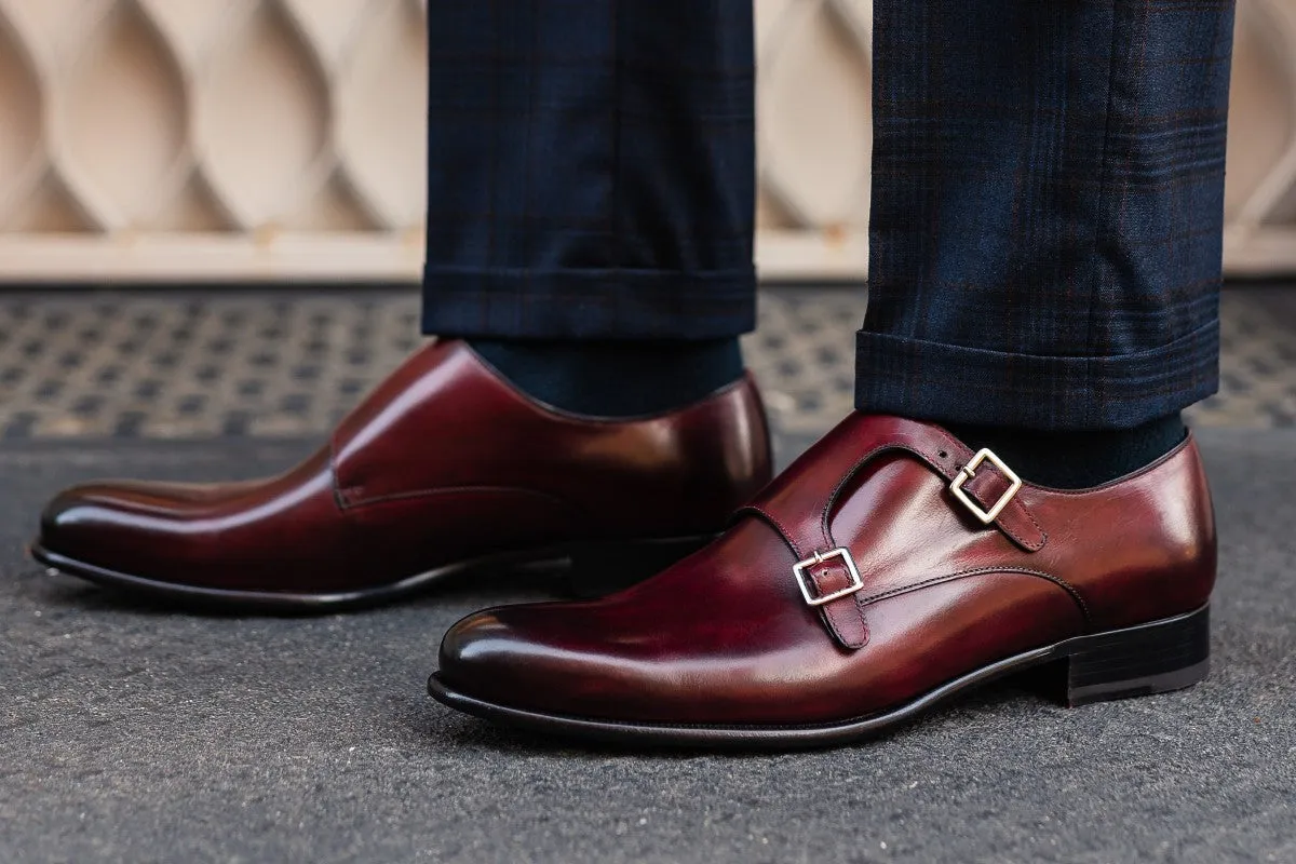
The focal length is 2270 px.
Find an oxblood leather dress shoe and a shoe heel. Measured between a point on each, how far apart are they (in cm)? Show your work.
Oxblood leather dress shoe: pixel (869, 603), depth: about 82.0 cm
Shoe heel: pixel (1139, 660), depth: about 86.2 cm
Gap in the image plane: about 11.0 cm
Depth gap = 86.2 - 82.0 = 4.2 cm
Distance = sqrt(gap in the image plane^2 + depth gap^2) = sqrt(11.0^2 + 4.2^2) = 11.8 cm
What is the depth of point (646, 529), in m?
0.968
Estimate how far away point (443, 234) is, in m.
0.976
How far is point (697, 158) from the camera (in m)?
0.958
